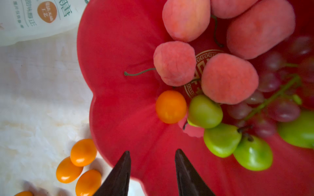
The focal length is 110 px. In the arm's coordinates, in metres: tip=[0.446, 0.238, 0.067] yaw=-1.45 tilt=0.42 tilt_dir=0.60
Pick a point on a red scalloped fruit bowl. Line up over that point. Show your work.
Red scalloped fruit bowl: at (119, 67)
Where the gripper would land: (157, 137)
Offset right in the image ~ -0.039 m
Offset up in the image ~ 0.073 m
Image right, in the arm's axes = (cos(yaw), sin(yaw)) = (cos(-1.45), sin(-1.45)) = (0.121, -0.993)
Image up, in the arm's axes = (-sin(yaw), cos(yaw)) = (0.993, 0.121)
Move = offset right * image right + offset up * image up = -0.039 * (0.121, -0.993) + 0.073 * (0.993, 0.121) = (0.068, 0.048) m
Target = tip + move = (0.446, 0.238) + (0.068, 0.048) = (0.514, 0.286) m
Distance to move = sqrt(0.068**2 + 0.048**2) = 0.083 m
Lined up to begin with (within 0.02 m)? 0.083 >= 0.02, so no
